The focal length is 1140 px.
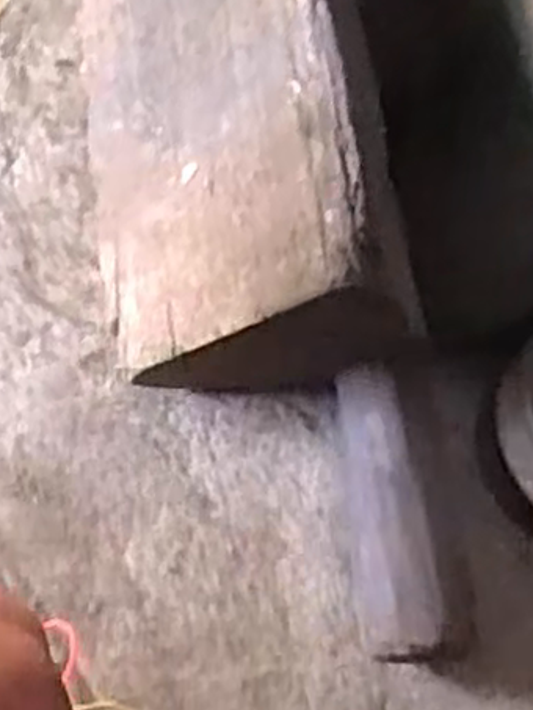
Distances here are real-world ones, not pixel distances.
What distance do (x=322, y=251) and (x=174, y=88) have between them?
0.11m

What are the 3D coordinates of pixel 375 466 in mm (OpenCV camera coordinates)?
(37, 38, 420)

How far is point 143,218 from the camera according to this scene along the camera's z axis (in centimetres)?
44.4

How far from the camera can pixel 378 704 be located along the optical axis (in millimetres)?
430

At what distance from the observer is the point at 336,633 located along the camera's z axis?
43.5 centimetres

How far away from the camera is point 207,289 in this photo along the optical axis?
407mm

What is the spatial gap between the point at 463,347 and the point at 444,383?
0.02 metres

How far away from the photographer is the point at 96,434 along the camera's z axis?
44.7 centimetres

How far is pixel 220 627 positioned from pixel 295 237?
0.15 metres

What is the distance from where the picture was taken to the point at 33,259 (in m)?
0.47

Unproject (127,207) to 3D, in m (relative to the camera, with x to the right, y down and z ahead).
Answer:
(-0.056, -0.060, 0.453)

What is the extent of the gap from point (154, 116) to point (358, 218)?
4.51 inches

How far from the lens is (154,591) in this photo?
429mm

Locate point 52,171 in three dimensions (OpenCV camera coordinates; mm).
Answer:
(-94, -80, 487)

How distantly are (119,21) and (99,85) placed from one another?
0.03 meters

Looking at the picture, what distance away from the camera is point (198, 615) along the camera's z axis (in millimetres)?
429

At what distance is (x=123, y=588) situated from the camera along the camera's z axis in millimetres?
426
